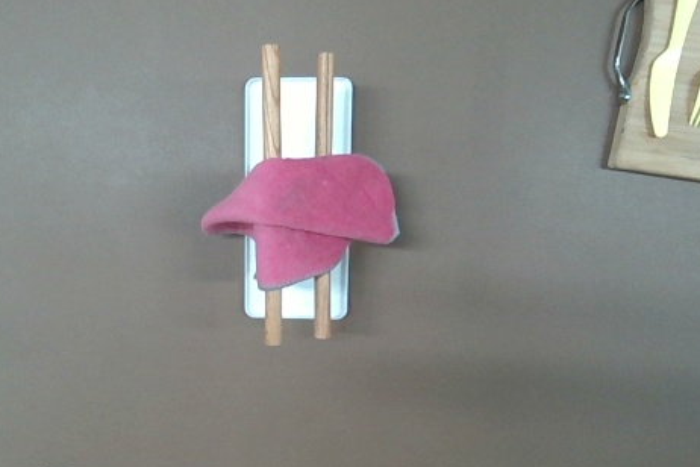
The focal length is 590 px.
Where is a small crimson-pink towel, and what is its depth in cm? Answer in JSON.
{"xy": [302, 206], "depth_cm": 47.2}
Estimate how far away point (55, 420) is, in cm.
65.0
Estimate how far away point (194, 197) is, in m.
0.610
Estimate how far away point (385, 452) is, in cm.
63.3
